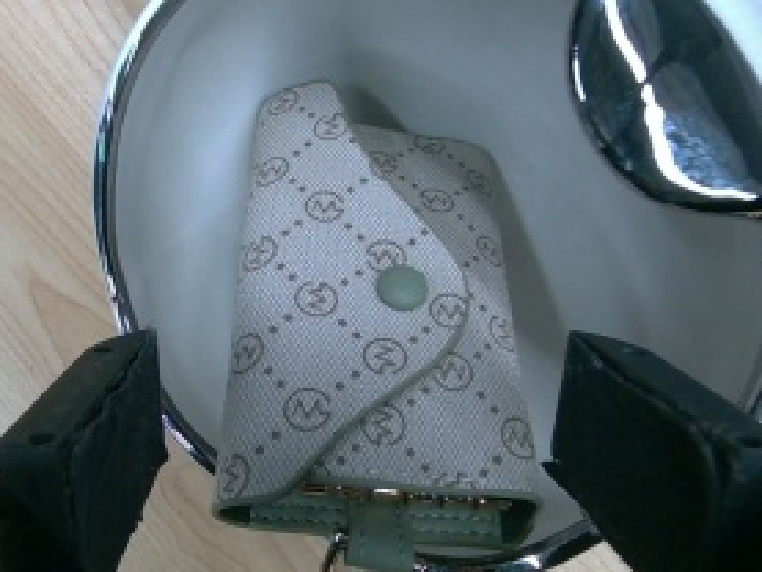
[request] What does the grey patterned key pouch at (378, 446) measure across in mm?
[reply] 60 mm
